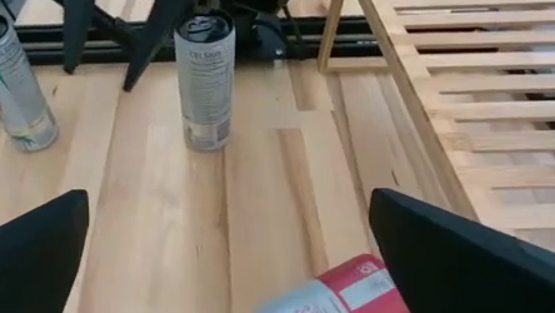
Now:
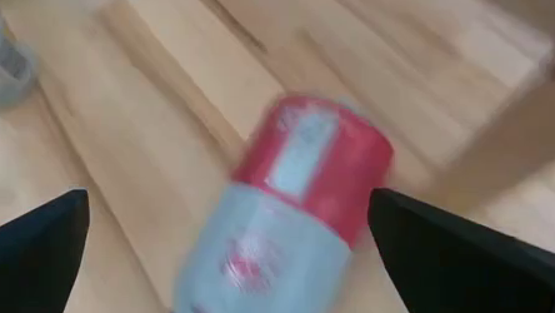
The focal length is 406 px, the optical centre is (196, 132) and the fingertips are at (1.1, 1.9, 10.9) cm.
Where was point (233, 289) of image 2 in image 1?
out of view
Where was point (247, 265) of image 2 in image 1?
out of view
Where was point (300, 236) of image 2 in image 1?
out of view
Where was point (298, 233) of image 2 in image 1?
out of view
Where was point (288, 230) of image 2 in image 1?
out of view
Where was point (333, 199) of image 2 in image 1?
out of view
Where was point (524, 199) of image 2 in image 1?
out of view
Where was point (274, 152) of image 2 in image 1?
[351, 280]
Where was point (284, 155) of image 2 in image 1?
[356, 285]
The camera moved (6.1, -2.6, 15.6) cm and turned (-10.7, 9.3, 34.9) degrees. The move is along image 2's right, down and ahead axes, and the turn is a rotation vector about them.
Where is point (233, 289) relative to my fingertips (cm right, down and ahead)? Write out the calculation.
In image 1: out of view, so can't triangulate
Depth by eye ≈ 16.2 cm
Right of the camera = (x - centre x) * depth / focal length = (233 - 196) * 16.2 / 406 = 1.5 cm
Down from the camera = (y - centre y) * depth / focal length = (289 - 132) * 16.2 / 406 = 6.3 cm
From the fingertips = (right, down, depth) - fingertips = (1.5, 6.3, 16.2) - (1.1, 1.9, 10.9) = (0.4, 4.4, 5.3) cm
Between the fingers? no
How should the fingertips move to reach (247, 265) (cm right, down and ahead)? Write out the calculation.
In image 1: out of view, so can't triangulate
Depth by eye ≈ 16.4 cm
Right of the camera = (x - centre x) * depth / focal length = (247 - 196) * 16.4 / 406 = 2.1 cm
Down from the camera = (y - centre y) * depth / focal length = (265 - 132) * 16.4 / 406 = 5.4 cm
From the fingertips = (right, down, depth) - fingertips = (2.1, 5.4, 16.4) - (1.1, 1.9, 10.9) = (1.0, 3.5, 5.5) cm
Between the fingers? no
